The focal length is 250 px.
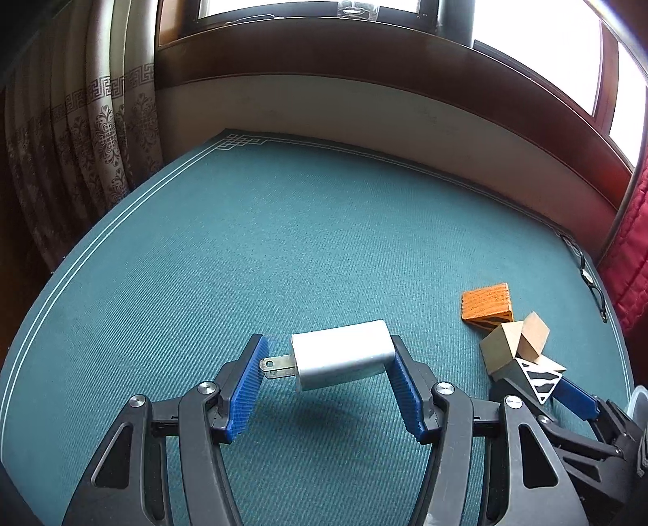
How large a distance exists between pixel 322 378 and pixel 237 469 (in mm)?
72

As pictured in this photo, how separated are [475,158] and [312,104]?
0.287m

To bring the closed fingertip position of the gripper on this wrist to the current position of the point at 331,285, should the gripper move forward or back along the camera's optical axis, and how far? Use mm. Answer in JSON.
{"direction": "forward", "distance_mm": 49}

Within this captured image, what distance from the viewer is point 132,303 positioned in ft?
0.483

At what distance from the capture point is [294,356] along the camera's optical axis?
92 millimetres

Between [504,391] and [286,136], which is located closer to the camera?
[504,391]

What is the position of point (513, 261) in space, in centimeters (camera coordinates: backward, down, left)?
(-22.8, -1.5, -21.9)

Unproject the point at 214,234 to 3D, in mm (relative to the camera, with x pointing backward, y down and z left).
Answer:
(-204, -35, 97)

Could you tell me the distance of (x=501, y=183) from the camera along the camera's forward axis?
34.2 cm

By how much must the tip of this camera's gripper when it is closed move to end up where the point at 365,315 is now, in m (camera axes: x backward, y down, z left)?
(-0.034, -0.007, -0.028)

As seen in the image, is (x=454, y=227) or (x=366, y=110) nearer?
(x=454, y=227)

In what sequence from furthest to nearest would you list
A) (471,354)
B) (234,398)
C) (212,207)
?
(212,207)
(471,354)
(234,398)

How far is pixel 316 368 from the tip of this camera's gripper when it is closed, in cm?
4.2

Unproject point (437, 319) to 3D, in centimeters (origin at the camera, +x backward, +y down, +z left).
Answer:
(-16.7, 3.4, -8.3)

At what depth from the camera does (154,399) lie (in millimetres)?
108

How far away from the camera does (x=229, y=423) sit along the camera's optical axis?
6.3cm

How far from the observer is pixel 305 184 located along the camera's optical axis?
0.272 meters

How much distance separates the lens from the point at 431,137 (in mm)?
333

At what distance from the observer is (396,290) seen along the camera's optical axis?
0.600ft

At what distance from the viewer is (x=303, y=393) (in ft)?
0.414

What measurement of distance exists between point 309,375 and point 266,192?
21.7 cm

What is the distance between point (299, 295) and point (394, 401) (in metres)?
0.093

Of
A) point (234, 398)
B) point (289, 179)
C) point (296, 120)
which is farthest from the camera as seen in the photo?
point (296, 120)

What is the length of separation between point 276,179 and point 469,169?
32.0 cm

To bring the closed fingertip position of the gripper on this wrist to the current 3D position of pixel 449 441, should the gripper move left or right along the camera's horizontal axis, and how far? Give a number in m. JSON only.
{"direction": "right", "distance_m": 0.034}

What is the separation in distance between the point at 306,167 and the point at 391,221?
14.0 cm
